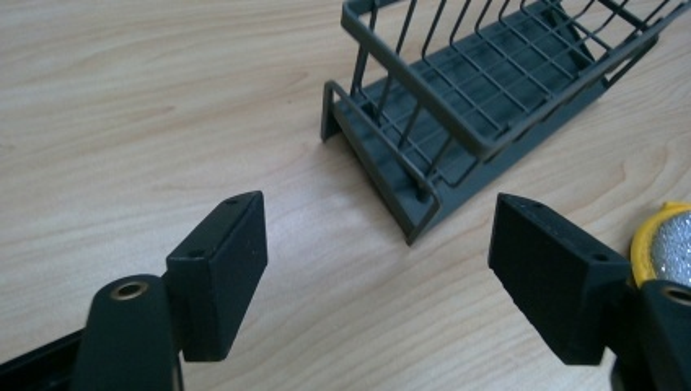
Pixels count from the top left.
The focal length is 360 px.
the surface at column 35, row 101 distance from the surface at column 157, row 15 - 10.8 cm
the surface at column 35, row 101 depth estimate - 22.7 cm
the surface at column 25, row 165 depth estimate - 20.7 cm
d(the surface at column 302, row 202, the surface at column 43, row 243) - 14.2 cm
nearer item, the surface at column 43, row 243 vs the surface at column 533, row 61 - the surface at column 43, row 243
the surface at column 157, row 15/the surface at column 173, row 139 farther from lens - the surface at column 157, row 15
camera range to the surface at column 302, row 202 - 22.2 cm
